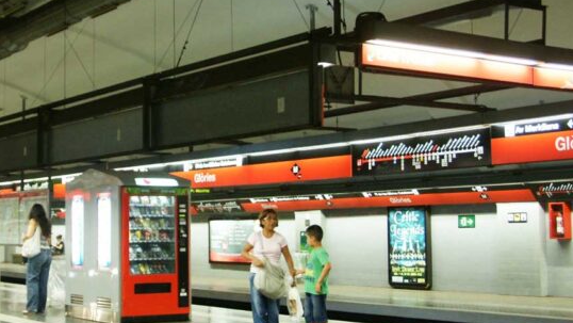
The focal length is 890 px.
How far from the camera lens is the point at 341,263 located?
22.8m

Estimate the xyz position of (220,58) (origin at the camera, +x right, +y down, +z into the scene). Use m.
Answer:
(-0.67, -1.05, 9.09)

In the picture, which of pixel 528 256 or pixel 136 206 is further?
pixel 528 256

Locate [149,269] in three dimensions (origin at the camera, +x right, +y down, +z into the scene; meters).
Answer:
(-1.94, 1.52, 12.61)

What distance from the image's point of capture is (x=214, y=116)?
9702mm

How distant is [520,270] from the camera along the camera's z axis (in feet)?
63.9

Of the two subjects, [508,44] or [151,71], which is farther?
[151,71]

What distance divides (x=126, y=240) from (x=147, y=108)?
7.73ft

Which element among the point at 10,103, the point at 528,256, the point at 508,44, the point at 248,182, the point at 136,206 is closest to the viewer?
the point at 508,44

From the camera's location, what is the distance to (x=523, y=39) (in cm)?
1473

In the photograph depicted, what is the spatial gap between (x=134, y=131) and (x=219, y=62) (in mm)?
2327

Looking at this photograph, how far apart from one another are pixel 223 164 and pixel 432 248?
6.74 m

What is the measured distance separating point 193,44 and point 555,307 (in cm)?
803

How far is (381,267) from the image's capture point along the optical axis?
21899 millimetres

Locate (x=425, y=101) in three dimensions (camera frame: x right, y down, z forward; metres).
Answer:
(1.33, -0.59, 8.95)

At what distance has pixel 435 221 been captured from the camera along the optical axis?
2089cm

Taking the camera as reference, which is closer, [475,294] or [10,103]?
[475,294]

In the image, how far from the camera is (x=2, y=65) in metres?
20.8

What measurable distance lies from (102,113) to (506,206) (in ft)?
34.3

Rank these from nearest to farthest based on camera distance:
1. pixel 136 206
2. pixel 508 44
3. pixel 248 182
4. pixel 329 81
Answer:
pixel 508 44 → pixel 329 81 → pixel 136 206 → pixel 248 182

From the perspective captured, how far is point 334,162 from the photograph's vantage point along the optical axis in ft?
50.8

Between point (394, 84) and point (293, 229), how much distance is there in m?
6.98

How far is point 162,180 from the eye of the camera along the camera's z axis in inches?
507
